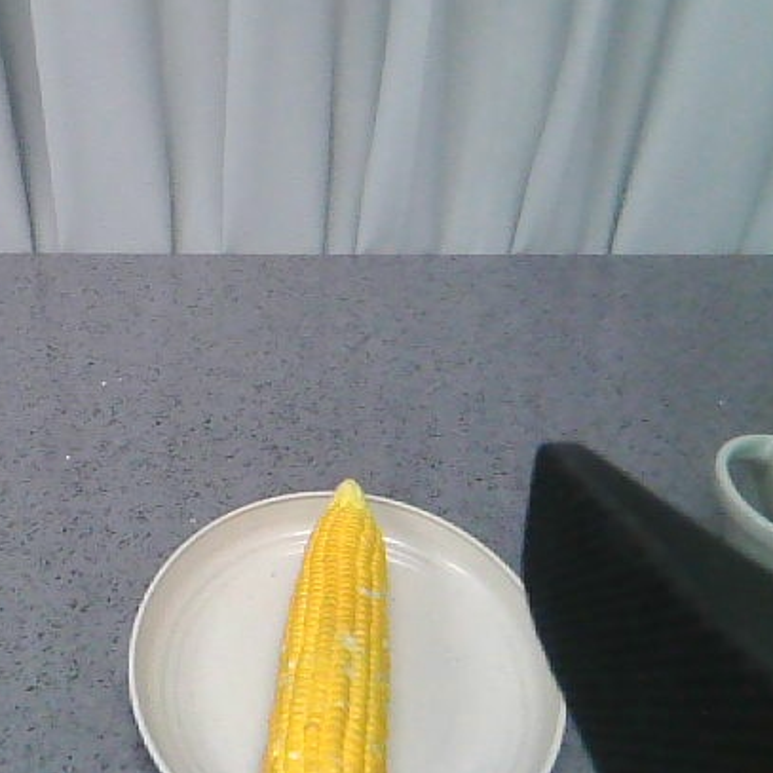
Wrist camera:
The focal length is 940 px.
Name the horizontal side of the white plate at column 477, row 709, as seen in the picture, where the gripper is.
Left.
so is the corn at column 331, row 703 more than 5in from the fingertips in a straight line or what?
Yep.
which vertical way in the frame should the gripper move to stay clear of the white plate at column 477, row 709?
Up.
